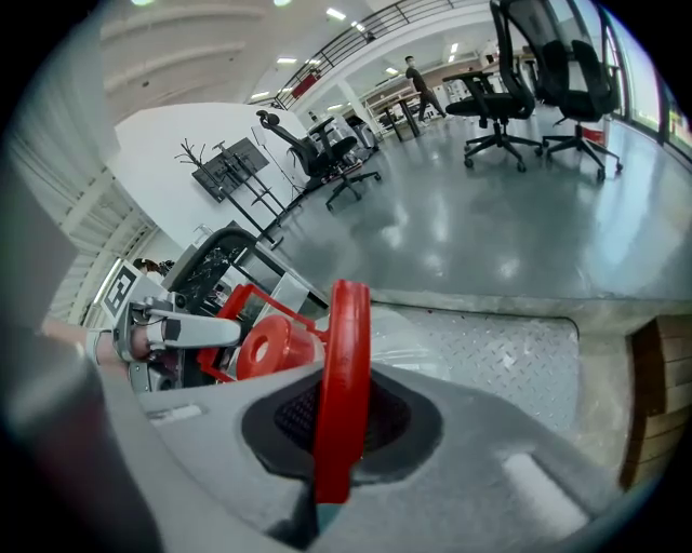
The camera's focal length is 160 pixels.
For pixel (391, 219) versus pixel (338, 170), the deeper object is pixel (338, 170).
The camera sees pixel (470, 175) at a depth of 81.6 cm.
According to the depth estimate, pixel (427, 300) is 58.3 cm from the camera.
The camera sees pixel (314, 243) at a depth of 134.0 cm.
